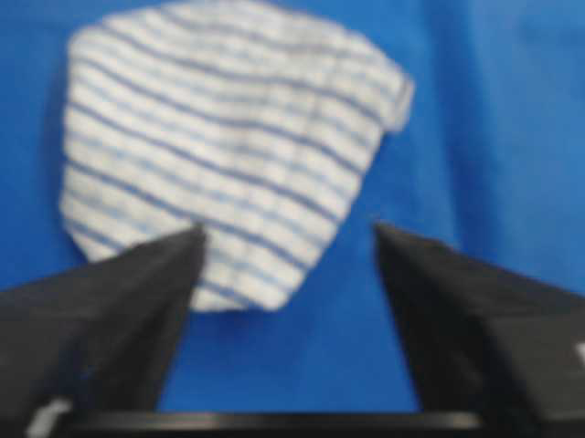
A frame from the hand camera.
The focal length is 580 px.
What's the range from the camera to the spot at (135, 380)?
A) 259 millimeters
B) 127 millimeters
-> B) 127 millimeters
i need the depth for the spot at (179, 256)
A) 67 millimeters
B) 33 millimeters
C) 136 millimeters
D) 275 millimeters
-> C) 136 millimeters
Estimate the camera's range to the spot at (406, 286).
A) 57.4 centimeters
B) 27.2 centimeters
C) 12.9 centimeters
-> C) 12.9 centimeters
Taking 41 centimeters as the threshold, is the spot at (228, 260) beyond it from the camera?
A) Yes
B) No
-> B) No
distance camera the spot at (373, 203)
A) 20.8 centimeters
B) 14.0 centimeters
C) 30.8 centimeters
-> C) 30.8 centimeters
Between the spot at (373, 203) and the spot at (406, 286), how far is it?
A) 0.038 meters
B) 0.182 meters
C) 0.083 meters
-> B) 0.182 meters
